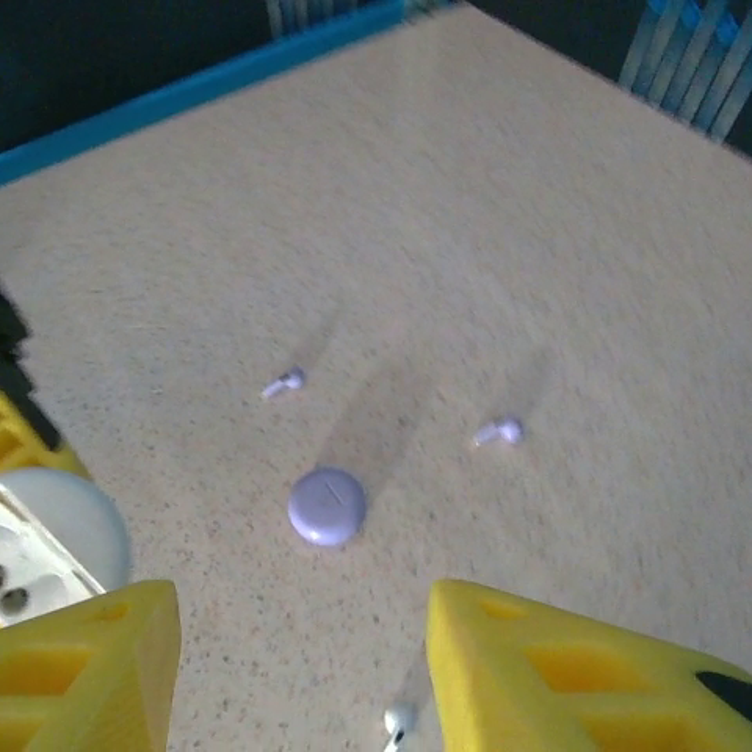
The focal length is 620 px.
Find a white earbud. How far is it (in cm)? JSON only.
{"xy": [394, 724], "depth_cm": 32.7}
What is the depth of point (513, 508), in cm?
39.0
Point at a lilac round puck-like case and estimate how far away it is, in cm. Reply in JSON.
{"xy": [326, 506], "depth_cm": 38.1}
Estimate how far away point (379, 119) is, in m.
0.642
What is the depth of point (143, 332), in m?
0.505
